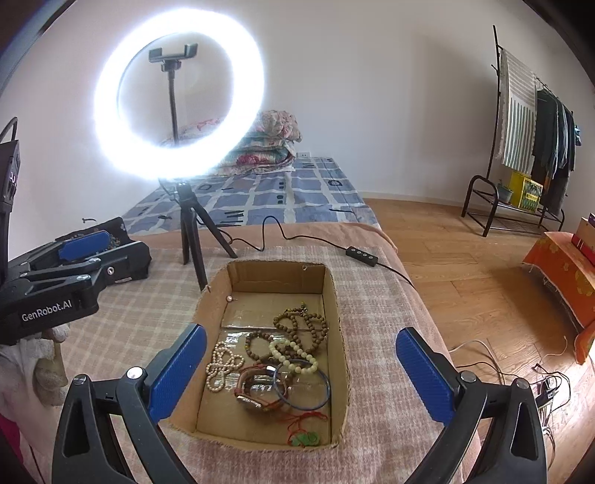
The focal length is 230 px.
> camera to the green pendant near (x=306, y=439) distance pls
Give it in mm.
Around 188 millimeters
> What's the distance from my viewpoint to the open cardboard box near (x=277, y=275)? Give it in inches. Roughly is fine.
Around 14 inches
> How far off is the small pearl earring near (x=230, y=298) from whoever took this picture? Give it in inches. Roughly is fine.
Around 14 inches
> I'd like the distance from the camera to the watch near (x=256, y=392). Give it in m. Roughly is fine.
Around 0.24 meters
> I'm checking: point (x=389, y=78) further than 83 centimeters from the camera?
Yes
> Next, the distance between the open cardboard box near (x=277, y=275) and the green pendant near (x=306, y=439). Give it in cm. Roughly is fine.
Around 24 centimeters
